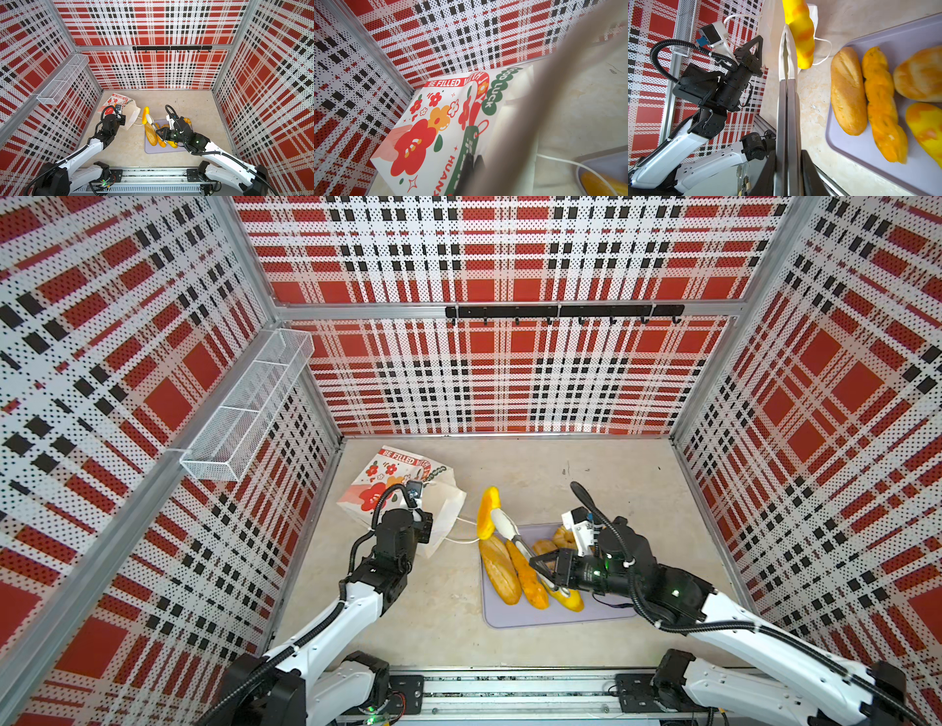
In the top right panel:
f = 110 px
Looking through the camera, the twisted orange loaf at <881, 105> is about 0.196 m away.
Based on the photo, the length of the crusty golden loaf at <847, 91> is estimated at 0.193 m.
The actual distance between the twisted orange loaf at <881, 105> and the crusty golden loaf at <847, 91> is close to 0.059 m.
